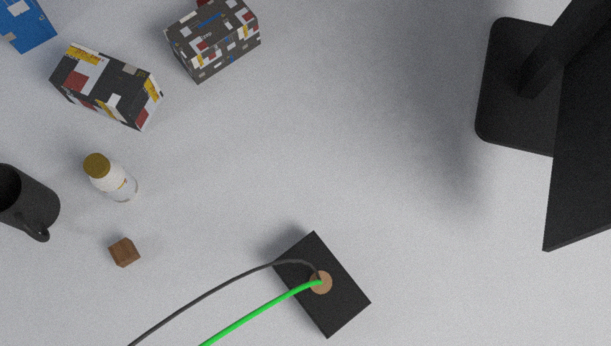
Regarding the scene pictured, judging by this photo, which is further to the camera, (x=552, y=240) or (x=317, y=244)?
(x=317, y=244)

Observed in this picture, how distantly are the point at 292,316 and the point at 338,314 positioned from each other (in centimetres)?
7.6

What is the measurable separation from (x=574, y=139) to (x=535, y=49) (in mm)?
206

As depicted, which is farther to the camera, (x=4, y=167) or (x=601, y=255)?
(x=601, y=255)

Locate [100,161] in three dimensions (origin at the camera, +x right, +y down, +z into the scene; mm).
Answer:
(-255, -15, 674)

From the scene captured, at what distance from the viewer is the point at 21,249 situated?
76.4 cm

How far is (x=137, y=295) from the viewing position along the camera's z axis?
74.6cm

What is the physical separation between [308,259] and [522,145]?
0.36 meters

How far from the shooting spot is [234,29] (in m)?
0.79

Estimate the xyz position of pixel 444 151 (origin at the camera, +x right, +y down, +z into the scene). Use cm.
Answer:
(20.8, -3.3, 80.9)

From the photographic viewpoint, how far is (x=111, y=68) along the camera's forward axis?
30.24 inches

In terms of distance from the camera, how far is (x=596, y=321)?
0.73 meters

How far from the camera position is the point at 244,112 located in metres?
0.83

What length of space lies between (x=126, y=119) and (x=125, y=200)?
11.8 cm

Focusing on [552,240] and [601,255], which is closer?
[552,240]

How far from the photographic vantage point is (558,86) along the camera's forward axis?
0.83 m

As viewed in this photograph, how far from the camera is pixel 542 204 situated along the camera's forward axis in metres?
0.78
